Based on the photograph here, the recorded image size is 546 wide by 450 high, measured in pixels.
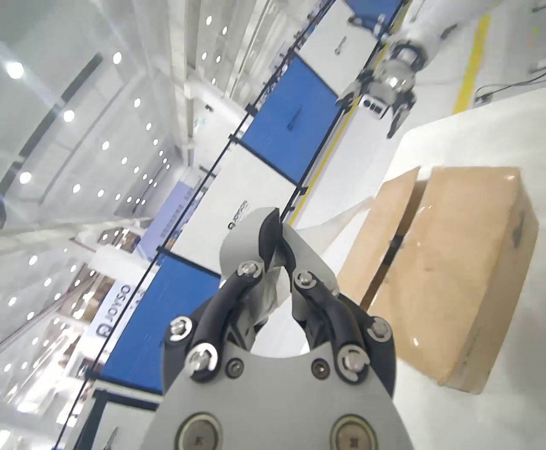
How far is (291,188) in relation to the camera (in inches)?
105.24

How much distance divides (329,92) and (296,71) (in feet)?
1.747

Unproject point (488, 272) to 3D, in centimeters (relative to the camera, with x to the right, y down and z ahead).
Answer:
(25.5, 5.8, 23.2)

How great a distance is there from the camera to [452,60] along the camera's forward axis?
1624 mm

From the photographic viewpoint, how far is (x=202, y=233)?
2.277m

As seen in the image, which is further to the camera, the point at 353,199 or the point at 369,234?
the point at 353,199

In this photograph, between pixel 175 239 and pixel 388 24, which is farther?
pixel 388 24

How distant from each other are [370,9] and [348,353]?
178.93 inches

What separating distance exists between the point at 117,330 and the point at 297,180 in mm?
2724

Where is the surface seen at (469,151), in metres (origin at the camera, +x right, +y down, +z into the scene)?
(0.483, -0.188, 0.489)

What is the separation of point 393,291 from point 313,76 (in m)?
3.114

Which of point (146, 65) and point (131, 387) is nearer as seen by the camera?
point (131, 387)

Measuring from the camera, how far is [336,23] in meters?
2.677

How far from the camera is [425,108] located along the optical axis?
1.646 meters

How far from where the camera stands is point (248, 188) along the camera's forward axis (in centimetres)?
244.0

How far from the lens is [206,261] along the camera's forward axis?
2.315 meters

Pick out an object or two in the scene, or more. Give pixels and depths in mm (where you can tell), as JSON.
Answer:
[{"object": "box", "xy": [452, 264], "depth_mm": 264}, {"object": "tape", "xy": [341, 219]}]

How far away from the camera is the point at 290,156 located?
2.618 meters
